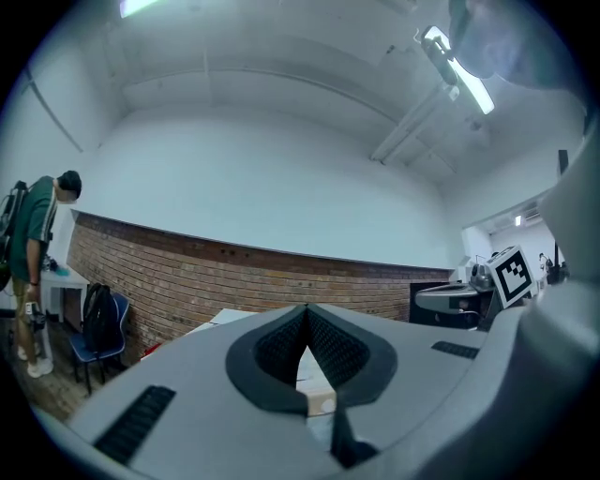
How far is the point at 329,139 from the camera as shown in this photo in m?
1.561

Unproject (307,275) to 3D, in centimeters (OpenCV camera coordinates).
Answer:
(4.8, 31.9, 117.6)

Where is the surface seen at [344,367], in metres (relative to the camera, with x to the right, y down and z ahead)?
(0.025, 0.075, 0.063)

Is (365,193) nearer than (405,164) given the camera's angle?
Yes

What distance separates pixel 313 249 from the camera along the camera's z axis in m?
1.114

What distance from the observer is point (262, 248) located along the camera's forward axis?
1027 mm

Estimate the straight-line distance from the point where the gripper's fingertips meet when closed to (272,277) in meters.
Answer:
1.052

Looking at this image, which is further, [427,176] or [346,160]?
[427,176]

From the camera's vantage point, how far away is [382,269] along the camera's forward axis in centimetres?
139.5

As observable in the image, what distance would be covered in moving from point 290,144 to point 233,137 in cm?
60.1

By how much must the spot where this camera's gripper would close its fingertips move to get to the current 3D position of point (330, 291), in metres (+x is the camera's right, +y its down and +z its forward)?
(0.248, 0.418, 1.077)

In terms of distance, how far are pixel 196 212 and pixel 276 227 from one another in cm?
64.3

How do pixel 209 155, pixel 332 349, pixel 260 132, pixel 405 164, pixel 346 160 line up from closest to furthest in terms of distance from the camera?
pixel 332 349, pixel 209 155, pixel 260 132, pixel 346 160, pixel 405 164

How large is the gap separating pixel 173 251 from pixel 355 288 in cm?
164.4

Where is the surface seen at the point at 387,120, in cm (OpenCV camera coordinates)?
(116.9, -159.1, 141.2)

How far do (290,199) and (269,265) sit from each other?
58.4 cm

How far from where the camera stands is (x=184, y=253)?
0.959 m

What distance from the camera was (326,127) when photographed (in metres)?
1.636

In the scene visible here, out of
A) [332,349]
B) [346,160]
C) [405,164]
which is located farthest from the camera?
[405,164]

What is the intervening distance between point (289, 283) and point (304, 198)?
2.428 feet

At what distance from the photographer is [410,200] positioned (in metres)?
1.690

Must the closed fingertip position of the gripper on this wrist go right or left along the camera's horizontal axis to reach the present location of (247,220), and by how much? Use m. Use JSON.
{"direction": "left", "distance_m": 0.414}

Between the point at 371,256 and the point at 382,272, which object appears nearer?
the point at 371,256

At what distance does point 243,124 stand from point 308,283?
1.836m

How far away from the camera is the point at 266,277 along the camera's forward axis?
1.089 metres

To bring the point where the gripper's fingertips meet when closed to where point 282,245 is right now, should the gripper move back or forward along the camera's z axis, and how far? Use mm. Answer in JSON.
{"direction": "forward", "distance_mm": 949}

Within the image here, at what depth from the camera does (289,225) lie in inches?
43.89
